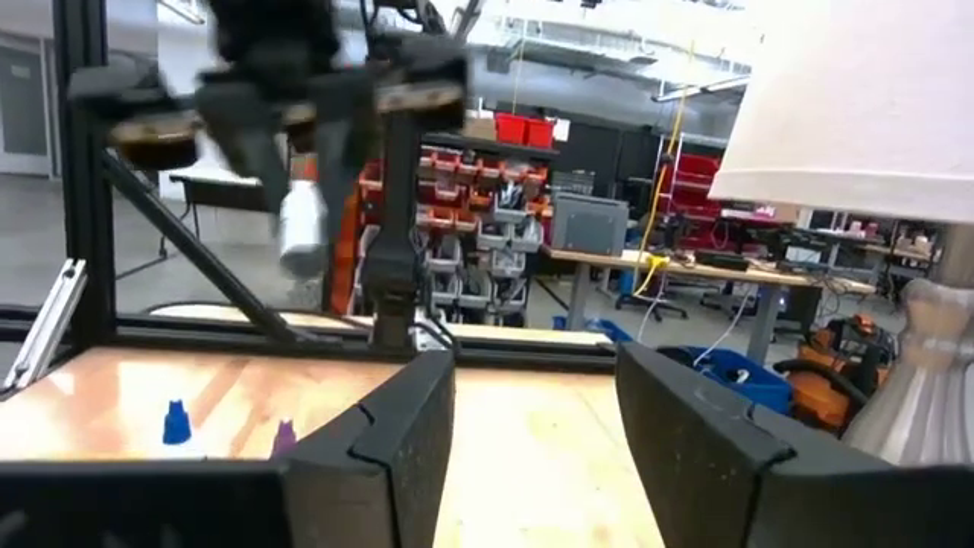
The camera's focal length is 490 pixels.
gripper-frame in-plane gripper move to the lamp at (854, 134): right 5.3 inches, up 1.6 inches
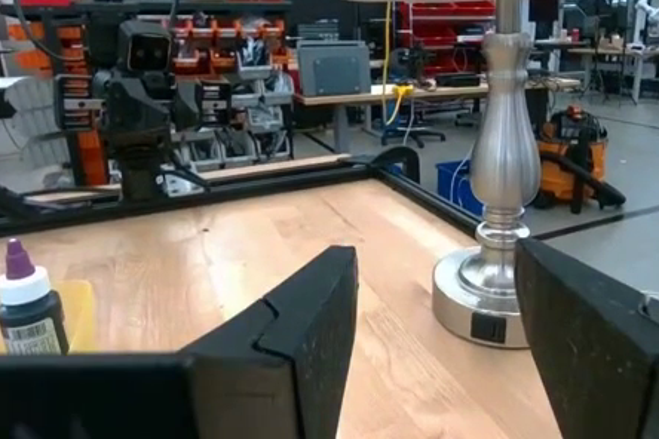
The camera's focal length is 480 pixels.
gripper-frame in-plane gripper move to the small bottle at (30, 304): left 9.7 inches, down 5.2 inches
